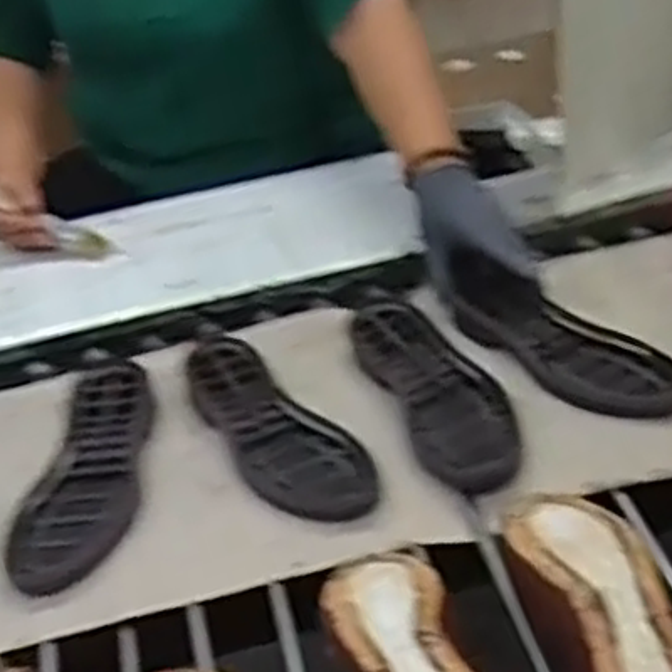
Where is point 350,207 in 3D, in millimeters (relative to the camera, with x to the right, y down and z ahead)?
(18, -141, 1263)

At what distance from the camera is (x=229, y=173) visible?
140.8 cm

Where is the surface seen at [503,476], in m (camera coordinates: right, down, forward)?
(0.137, 0.115, 0.876)

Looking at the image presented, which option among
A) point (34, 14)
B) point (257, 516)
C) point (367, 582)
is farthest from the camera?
point (34, 14)

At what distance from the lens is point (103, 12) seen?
4.491 feet

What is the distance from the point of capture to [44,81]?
146.9 centimetres

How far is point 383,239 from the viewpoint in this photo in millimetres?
1165

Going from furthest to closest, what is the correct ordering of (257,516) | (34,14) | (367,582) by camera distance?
(34,14), (257,516), (367,582)

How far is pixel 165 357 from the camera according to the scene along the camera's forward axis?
3.472 ft

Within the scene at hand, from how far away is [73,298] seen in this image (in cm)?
118.4

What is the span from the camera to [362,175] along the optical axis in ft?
4.385

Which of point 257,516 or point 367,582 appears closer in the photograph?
point 367,582

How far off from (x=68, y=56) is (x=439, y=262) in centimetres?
61.8

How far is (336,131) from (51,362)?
451 mm

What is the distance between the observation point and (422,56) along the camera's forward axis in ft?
3.767

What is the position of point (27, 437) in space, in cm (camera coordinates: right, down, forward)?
(-28.1, 9.6, 102.3)

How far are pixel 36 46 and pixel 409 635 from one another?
103.0 centimetres

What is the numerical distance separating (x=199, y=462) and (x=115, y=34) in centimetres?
64.8

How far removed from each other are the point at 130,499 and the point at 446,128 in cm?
49.8

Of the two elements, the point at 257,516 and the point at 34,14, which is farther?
the point at 34,14

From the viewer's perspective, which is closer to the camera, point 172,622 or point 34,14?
point 172,622

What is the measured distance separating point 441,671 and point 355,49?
75.7 centimetres

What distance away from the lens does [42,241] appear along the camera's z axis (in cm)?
124.4
